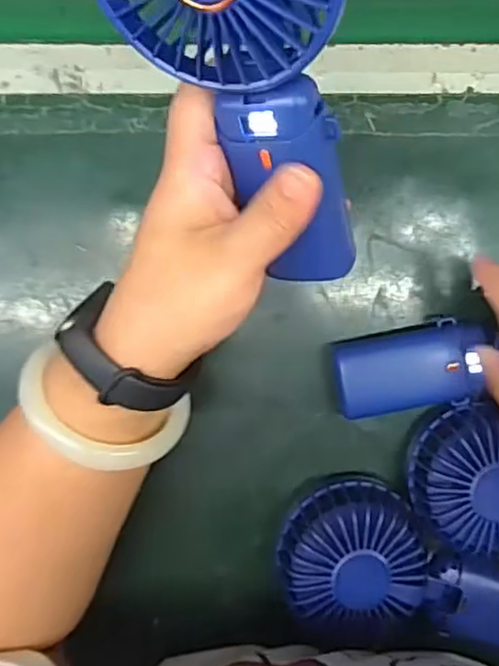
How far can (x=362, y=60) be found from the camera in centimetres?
38.6

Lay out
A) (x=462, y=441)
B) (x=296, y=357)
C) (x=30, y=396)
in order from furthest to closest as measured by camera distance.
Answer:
1. (x=296, y=357)
2. (x=462, y=441)
3. (x=30, y=396)

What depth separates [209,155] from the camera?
25.0cm

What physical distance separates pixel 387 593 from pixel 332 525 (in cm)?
4.9

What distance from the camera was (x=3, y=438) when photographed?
0.314 metres

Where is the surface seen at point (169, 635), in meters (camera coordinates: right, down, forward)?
(-0.044, 0.179, 0.425)

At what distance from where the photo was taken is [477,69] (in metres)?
0.387

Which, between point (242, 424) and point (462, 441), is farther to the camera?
point (242, 424)

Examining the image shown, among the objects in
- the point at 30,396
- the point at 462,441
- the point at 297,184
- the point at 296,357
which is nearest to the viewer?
the point at 297,184

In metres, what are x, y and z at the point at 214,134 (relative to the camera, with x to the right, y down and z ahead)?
(-0.013, -0.079, 0.250)

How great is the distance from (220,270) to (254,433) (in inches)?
7.30

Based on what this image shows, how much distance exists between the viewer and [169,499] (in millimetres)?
411

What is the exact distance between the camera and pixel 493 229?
1.285 ft

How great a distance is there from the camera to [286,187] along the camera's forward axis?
0.805ft

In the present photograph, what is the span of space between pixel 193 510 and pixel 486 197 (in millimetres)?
266

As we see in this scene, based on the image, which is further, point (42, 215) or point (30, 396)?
point (42, 215)

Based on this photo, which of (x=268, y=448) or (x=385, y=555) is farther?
(x=268, y=448)

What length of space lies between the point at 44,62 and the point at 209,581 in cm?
32.8

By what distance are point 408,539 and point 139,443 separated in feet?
0.548

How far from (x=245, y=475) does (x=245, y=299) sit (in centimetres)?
18.5

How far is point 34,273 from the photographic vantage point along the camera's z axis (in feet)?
1.321

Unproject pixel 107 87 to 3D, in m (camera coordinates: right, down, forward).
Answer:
(-0.085, -0.152, 0.395)

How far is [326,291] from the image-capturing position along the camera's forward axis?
39.8 cm
